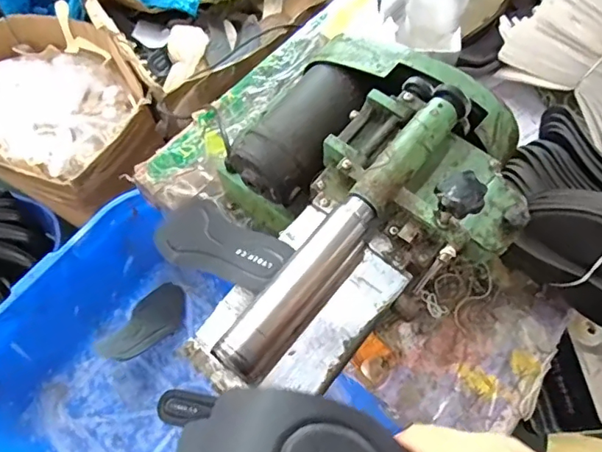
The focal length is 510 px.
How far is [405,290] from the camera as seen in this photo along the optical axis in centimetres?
47.1

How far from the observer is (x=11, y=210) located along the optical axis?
1229mm

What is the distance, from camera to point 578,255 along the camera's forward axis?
1.983 ft

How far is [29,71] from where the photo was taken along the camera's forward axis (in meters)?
1.197

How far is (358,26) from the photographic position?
86.3cm

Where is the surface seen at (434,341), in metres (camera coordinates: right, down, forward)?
(0.172, 0.148, 0.656)

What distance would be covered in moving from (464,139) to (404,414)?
1.096ft

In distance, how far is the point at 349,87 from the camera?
578 mm

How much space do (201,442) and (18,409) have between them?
0.688 metres

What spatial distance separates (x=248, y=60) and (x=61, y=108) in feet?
1.480

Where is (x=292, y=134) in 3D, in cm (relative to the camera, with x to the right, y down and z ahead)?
(-0.9, -9.9, 54.9)

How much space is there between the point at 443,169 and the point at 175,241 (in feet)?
0.982

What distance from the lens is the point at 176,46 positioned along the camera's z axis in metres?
1.246

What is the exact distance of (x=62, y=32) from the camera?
123.4 centimetres

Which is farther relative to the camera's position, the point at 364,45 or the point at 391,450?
the point at 364,45

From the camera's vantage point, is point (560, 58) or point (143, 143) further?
point (143, 143)

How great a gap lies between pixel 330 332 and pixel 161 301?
536 mm

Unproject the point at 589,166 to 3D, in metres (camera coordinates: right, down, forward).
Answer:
(0.357, -0.073, 0.631)

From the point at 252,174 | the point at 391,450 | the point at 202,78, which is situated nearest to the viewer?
the point at 391,450

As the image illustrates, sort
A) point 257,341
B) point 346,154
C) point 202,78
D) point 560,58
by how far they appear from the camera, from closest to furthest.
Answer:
point 257,341, point 346,154, point 560,58, point 202,78

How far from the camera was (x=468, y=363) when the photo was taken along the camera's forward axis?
0.647 m

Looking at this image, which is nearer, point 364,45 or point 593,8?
point 364,45

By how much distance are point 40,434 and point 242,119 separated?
0.603 metres
